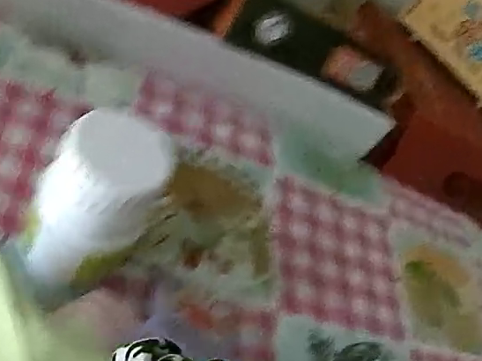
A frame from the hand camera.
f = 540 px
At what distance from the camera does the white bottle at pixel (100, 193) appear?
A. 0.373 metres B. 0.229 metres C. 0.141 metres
B. 0.229 metres
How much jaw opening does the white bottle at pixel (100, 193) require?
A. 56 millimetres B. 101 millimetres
A. 56 millimetres
